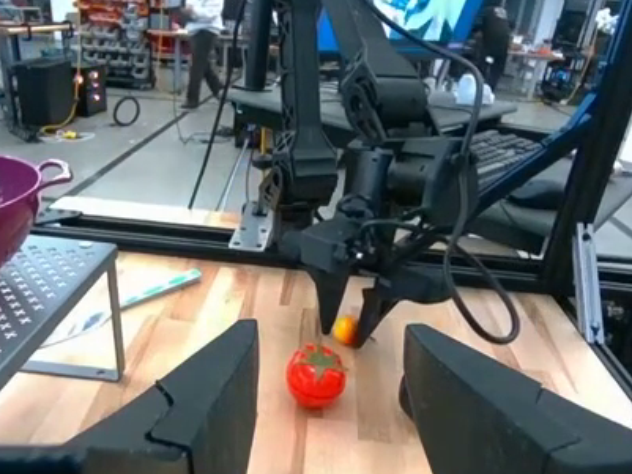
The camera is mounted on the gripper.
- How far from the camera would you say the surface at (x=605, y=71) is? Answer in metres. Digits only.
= 0.59
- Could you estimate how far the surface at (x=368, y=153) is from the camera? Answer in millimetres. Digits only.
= 493
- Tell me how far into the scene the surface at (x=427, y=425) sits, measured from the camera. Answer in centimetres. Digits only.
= 9
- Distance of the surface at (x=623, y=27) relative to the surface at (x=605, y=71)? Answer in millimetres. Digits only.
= 46
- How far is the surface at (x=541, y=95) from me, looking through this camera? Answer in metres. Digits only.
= 4.43
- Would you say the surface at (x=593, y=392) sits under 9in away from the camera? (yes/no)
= no
